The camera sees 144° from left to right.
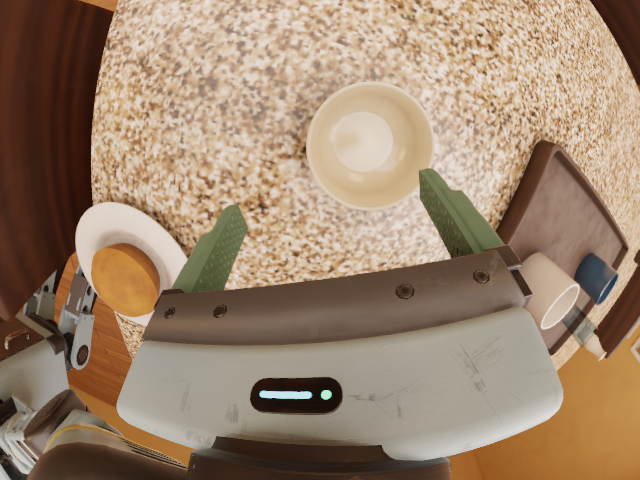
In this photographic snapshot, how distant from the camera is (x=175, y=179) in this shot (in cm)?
23.5

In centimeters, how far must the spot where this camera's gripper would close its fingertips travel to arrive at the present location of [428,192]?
5.9

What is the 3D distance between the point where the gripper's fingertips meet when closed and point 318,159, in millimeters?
80

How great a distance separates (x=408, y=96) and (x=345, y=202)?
4.12 inches

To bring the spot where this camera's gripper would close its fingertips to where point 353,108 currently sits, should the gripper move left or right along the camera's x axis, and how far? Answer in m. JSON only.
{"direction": "right", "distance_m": 0.026}

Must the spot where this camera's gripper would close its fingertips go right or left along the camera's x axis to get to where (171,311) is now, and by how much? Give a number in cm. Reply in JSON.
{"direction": "left", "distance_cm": 5.2}

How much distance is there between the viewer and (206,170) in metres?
0.23

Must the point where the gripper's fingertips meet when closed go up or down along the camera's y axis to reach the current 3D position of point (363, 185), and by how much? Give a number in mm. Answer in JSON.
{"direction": "up", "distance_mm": 28}

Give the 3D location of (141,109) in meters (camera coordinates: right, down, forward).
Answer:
(-0.184, -0.135, 0.193)

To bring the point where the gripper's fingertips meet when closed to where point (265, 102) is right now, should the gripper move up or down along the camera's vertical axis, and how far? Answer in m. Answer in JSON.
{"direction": "up", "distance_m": 0.102}

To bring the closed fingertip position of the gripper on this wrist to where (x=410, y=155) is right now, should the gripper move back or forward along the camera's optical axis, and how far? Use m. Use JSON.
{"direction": "forward", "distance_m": 0.072}

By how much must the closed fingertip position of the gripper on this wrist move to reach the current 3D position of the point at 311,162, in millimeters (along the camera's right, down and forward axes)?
(-11, -37, 45)

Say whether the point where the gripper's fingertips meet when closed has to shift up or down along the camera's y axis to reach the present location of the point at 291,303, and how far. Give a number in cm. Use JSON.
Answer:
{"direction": "down", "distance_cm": 4.1}

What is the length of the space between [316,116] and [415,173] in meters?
0.10

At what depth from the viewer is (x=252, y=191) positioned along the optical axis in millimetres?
250

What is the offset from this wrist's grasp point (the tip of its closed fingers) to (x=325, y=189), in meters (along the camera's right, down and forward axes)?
(0.000, -0.017, 0.057)

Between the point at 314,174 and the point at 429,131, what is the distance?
10.5 cm

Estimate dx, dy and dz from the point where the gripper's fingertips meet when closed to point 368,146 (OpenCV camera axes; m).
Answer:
(0.042, -0.065, 0.078)

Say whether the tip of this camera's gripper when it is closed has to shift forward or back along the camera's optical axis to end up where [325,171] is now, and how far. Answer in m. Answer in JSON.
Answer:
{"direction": "forward", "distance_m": 0.073}

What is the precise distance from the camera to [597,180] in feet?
0.85
